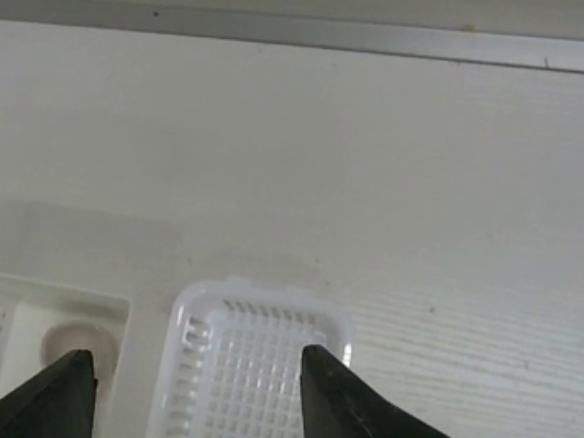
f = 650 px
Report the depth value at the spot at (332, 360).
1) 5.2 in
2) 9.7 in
1)
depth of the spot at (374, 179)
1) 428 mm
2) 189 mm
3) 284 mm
1)
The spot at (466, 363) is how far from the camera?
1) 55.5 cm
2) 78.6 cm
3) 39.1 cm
3)
